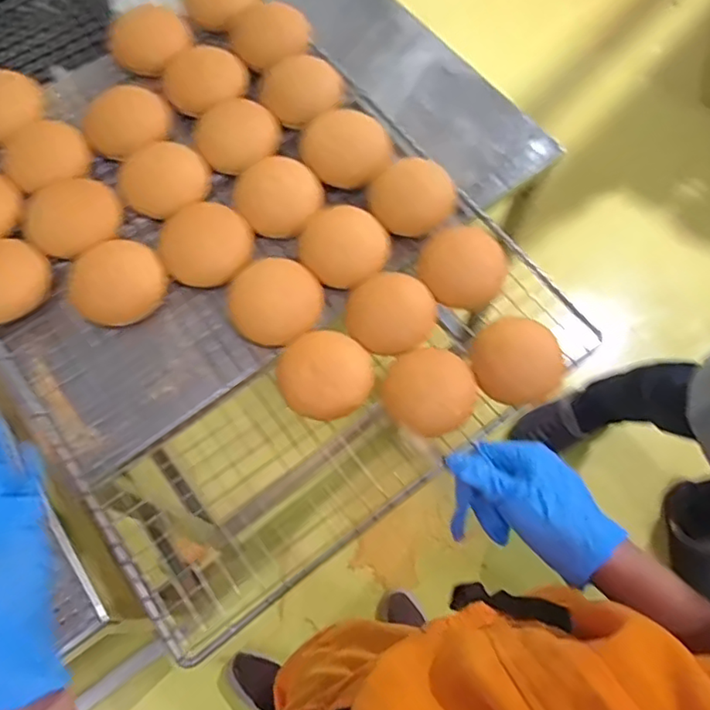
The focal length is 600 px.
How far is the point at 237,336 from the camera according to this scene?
66.4 centimetres

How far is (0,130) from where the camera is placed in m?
0.740

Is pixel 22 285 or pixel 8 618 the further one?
pixel 22 285

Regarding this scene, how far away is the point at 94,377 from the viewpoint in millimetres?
632

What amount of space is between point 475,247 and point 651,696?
18.72 inches

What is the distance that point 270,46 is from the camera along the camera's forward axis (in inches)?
30.18

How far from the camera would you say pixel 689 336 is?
1572mm

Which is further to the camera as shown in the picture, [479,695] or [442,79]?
[442,79]

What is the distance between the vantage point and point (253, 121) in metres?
0.719

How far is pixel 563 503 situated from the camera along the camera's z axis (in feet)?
1.352

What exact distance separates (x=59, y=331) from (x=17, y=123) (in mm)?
297

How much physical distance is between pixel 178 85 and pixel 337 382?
0.441 m

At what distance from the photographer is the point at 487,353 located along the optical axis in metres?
0.594

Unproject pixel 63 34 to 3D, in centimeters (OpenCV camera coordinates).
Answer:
(-39.6, -43.6, 81.3)

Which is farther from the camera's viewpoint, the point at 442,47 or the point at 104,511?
the point at 442,47

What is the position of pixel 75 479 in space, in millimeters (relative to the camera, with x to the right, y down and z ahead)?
(-280, 124, 598)

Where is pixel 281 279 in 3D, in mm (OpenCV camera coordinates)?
(-80, -81, 645)

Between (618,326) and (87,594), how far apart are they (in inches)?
56.54

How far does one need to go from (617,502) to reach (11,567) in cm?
140.8

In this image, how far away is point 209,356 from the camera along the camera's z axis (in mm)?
653

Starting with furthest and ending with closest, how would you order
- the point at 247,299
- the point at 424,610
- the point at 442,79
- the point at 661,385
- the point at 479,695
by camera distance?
the point at 424,610, the point at 661,385, the point at 442,79, the point at 247,299, the point at 479,695

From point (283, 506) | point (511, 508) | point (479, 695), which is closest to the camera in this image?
point (479, 695)

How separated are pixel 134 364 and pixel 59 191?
0.225 meters
